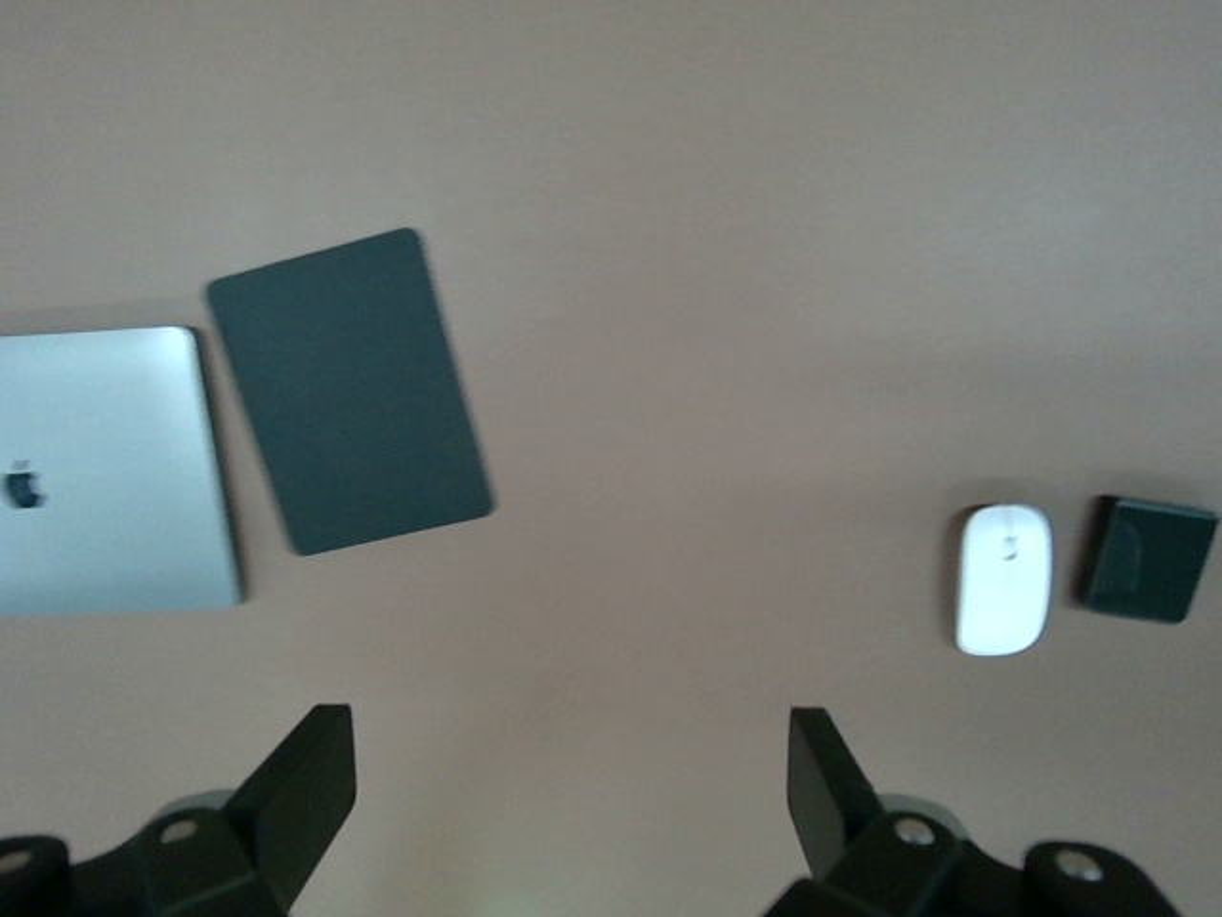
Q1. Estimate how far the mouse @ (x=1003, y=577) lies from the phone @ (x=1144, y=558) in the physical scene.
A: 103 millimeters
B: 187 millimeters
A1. A

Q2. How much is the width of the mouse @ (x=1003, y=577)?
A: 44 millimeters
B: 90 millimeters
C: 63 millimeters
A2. C

